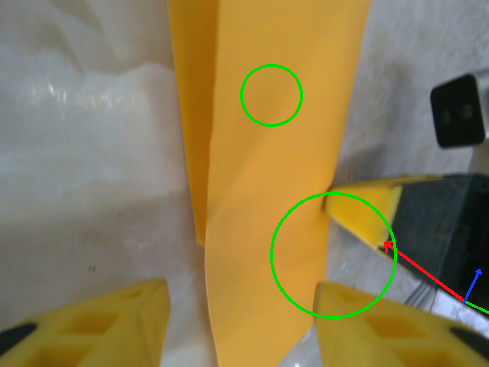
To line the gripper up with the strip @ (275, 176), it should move 15 mm to the right and 16 mm up.
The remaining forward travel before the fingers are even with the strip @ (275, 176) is 56 mm.
